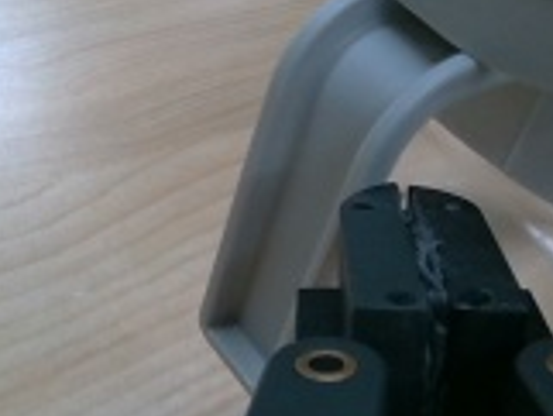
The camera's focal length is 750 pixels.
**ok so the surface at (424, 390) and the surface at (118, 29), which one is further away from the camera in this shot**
The surface at (118, 29).

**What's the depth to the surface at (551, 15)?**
3.5 in.

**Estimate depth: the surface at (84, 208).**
7.4 in.

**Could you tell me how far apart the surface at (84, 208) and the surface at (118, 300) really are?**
1.2 in.

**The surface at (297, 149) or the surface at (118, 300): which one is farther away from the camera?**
The surface at (118, 300).

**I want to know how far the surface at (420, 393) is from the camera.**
3.1 in.

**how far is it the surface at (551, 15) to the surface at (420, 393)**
1.9 in.

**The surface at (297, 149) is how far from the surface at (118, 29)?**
5.4 in.

